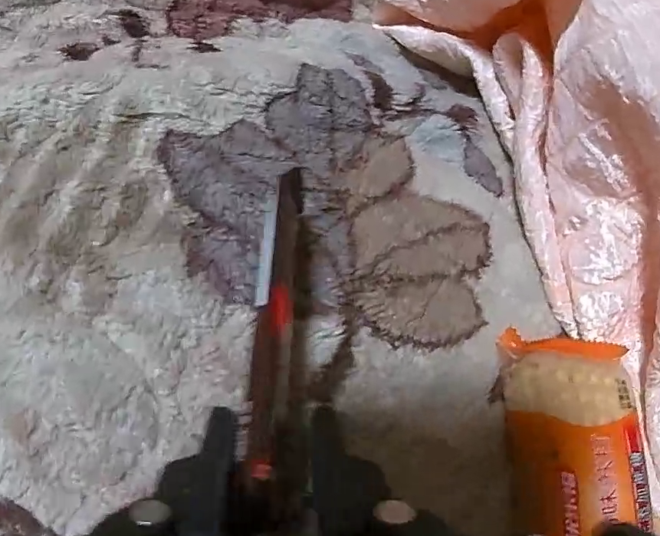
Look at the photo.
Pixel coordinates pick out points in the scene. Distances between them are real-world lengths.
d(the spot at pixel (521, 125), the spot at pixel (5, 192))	0.21 m
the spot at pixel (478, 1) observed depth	0.19 m
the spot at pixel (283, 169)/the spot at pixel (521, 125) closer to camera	the spot at pixel (283, 169)
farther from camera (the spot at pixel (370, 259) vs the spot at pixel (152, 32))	the spot at pixel (152, 32)
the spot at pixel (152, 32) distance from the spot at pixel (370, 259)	0.16 m
